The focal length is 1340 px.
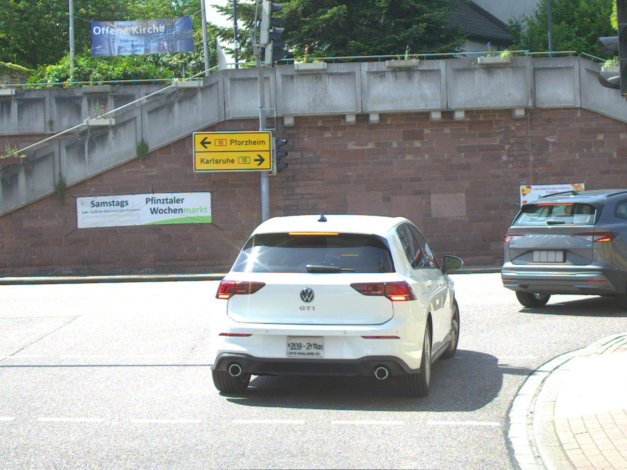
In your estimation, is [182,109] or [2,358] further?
[182,109]

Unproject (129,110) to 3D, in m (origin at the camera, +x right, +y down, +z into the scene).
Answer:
(-5.15, -3.48, 37.74)

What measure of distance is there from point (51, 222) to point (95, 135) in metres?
2.55

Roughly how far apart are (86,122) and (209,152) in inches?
202

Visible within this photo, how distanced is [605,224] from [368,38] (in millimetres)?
24571

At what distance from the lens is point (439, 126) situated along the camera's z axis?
3511cm

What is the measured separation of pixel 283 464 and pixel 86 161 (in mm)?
27751

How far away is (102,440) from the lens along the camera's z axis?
893 centimetres

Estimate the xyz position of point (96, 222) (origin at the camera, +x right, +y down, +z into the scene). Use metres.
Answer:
(-5.68, -0.33, 35.13)

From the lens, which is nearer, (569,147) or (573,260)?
(573,260)

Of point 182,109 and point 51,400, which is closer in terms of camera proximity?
point 51,400

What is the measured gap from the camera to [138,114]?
34996mm

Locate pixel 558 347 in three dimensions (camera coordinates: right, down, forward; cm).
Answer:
(263, 121, 1445)

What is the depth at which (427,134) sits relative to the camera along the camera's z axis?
35.2 metres

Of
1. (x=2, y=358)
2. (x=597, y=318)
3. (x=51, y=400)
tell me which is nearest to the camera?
(x=51, y=400)

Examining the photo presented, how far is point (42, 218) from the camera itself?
3518 cm

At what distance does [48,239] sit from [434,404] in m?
25.9

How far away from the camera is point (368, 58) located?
34544 millimetres

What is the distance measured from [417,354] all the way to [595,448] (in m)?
1.97

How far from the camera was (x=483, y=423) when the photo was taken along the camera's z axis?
963cm

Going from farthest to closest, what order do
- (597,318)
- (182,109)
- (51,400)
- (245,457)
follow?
(182,109)
(597,318)
(51,400)
(245,457)

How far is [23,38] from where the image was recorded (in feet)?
189

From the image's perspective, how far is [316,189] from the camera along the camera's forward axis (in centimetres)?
3499
